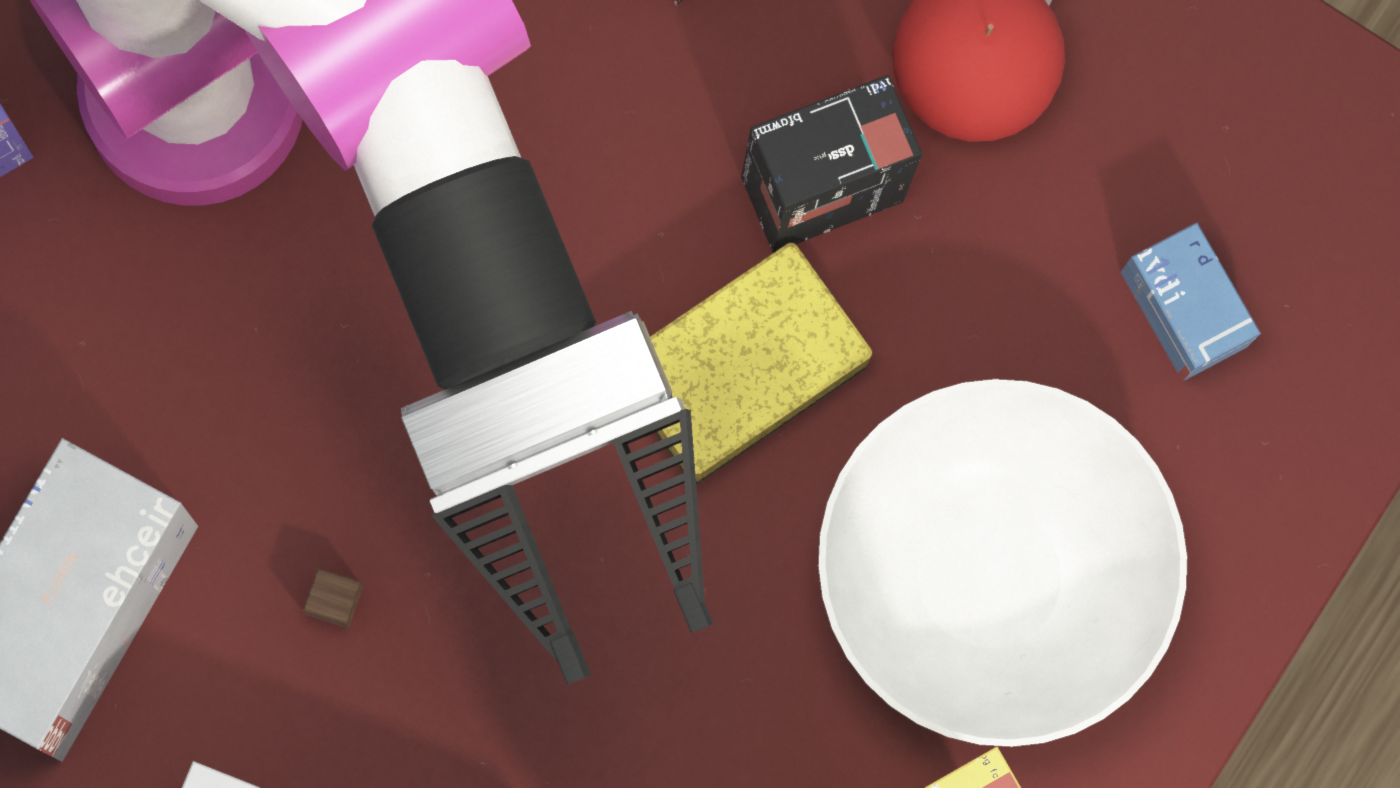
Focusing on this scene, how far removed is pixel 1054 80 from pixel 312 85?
1.446 ft

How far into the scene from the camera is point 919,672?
1.590 metres

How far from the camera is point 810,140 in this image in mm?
1554

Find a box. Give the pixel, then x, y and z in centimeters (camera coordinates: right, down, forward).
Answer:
(78, 590), at (-27.9, 8.8, 152.3)

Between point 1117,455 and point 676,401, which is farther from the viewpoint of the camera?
point 1117,455

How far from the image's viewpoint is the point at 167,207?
5.361 ft

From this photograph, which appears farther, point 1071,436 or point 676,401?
point 1071,436

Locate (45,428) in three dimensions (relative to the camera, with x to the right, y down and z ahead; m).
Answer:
(-0.311, 0.016, 1.612)

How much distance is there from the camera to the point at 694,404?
159.4 cm

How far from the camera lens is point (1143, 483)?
62.31 inches

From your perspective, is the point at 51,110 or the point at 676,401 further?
the point at 51,110

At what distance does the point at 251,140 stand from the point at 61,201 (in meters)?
0.103

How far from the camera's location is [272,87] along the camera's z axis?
161.1 centimetres

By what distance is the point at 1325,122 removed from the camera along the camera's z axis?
1.663 m

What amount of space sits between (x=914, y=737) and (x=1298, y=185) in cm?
33.1

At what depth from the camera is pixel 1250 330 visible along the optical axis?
63.22 inches

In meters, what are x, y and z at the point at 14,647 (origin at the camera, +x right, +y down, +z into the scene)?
(-0.307, 0.114, 1.517)

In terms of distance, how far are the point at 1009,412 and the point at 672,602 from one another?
0.601ft
